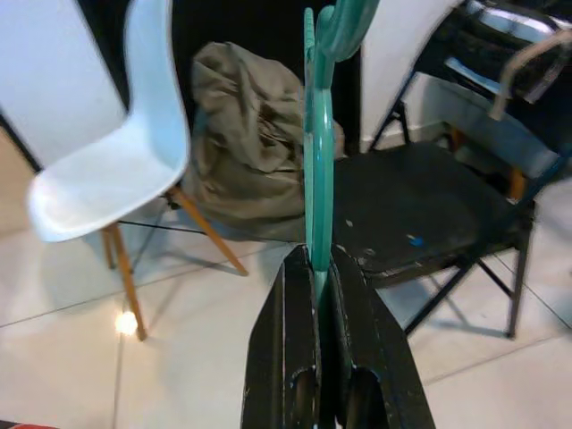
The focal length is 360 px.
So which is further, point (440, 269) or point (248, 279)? Point (248, 279).
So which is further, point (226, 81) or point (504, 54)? Point (226, 81).
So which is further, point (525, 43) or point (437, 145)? Point (437, 145).
